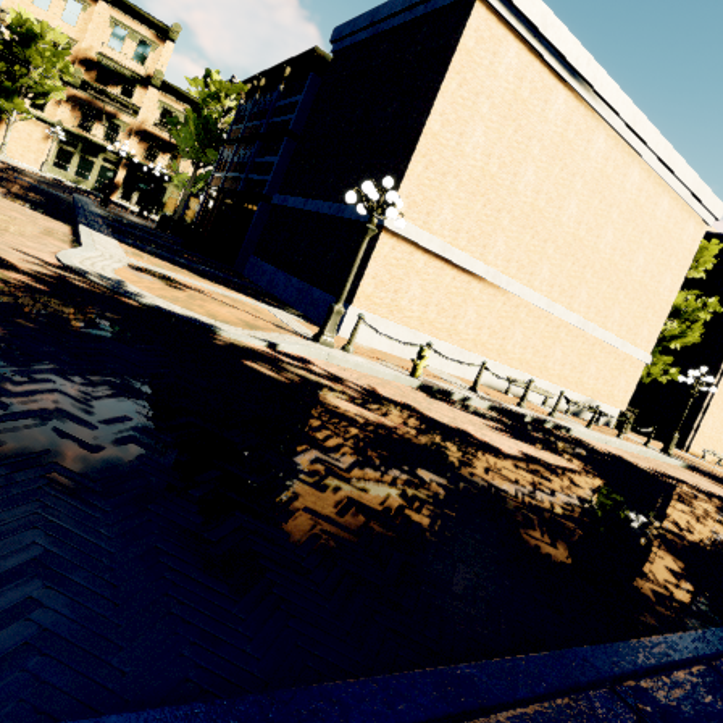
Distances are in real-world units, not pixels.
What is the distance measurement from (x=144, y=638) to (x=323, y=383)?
5852 mm

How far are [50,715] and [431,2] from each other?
56.9 ft

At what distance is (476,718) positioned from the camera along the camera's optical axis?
210cm

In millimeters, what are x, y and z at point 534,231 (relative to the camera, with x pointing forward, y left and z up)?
(15878, -5612, 4186)

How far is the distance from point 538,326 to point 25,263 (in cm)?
1433

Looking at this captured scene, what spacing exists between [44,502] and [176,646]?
3.61ft

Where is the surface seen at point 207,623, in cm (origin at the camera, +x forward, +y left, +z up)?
(233, 64, -111)

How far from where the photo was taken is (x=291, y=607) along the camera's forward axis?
2.62m

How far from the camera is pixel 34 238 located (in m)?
10.6

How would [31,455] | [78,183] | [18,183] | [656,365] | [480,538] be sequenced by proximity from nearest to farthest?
[31,455] → [480,538] → [18,183] → [656,365] → [78,183]

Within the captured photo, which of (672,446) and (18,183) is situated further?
(18,183)

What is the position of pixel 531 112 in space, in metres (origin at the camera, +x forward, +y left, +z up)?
(14.43, -5.04, 7.35)

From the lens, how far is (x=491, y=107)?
543 inches

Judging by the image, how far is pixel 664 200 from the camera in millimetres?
18309

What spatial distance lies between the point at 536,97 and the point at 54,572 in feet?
52.9

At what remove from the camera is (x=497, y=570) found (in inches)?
152

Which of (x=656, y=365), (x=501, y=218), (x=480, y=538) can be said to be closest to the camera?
(x=480, y=538)

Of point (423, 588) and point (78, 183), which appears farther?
point (78, 183)

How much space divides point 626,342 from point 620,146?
7.61 metres

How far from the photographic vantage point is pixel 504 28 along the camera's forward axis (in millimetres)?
13222

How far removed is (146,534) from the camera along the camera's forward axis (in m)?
2.79

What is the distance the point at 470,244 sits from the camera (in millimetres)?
14910
